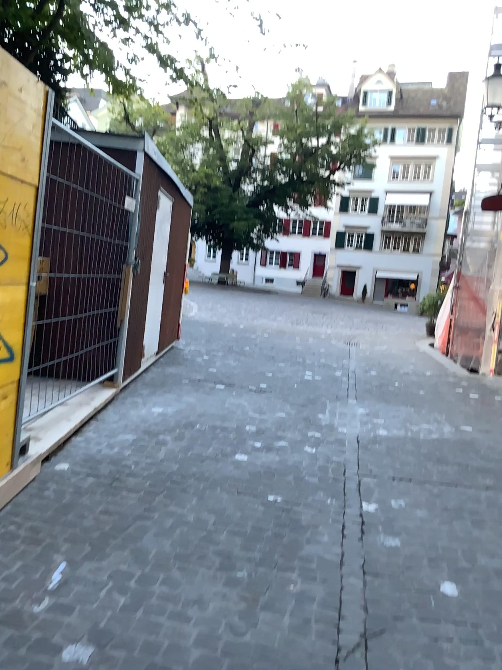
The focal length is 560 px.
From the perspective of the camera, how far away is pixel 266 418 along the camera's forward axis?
4949mm

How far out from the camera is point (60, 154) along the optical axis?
3277 millimetres

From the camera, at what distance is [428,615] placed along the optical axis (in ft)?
7.62

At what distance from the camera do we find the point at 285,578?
2479mm

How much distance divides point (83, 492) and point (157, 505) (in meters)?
0.42

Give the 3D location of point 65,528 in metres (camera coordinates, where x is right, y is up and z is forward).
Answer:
(-0.89, -0.97, 2.67)

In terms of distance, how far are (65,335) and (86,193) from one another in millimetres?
978

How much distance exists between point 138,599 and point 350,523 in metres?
1.36

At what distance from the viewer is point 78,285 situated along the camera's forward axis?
3.91 meters

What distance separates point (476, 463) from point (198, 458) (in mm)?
2084

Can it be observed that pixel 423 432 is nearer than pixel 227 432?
No

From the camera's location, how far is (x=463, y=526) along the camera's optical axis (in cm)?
317

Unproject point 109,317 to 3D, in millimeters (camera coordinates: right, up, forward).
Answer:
(-1201, 94, 4754)

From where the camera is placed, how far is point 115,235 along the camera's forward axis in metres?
4.59

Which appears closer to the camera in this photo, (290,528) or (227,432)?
(290,528)

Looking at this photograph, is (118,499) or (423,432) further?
(423,432)

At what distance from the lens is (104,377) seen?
478 cm

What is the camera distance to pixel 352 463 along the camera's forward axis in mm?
4047

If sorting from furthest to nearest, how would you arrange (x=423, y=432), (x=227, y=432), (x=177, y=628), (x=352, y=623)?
(x=423, y=432) > (x=227, y=432) > (x=352, y=623) > (x=177, y=628)

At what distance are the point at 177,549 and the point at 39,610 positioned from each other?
27.9 inches

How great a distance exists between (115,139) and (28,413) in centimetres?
232

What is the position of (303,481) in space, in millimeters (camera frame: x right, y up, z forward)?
(349, -1008, 3639)

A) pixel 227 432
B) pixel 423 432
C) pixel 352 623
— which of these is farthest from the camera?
pixel 423 432
